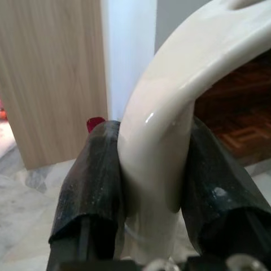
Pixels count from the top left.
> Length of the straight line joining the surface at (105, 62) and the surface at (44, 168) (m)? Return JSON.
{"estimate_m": 0.62}
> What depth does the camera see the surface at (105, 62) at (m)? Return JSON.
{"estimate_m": 0.98}
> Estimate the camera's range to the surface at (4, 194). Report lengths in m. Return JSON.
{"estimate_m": 1.02}
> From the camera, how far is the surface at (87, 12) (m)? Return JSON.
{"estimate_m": 0.85}
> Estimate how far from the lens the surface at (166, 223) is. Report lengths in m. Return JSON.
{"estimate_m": 0.08}
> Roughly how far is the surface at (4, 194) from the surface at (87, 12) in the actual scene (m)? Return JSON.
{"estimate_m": 0.86}
